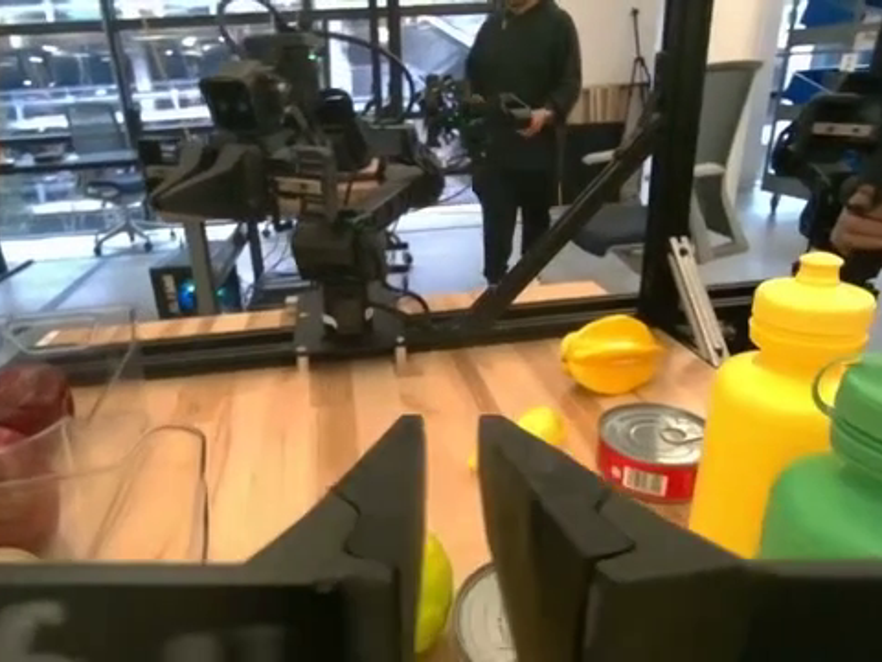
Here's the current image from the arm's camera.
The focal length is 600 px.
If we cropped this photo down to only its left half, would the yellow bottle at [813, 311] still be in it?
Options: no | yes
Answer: no
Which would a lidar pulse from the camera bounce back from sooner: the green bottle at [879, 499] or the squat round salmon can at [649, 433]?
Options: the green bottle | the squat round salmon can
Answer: the green bottle
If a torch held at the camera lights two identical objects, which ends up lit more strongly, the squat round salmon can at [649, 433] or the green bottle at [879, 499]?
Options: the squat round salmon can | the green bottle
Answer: the green bottle
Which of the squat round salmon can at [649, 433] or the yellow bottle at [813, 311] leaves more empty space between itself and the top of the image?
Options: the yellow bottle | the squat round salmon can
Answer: the squat round salmon can
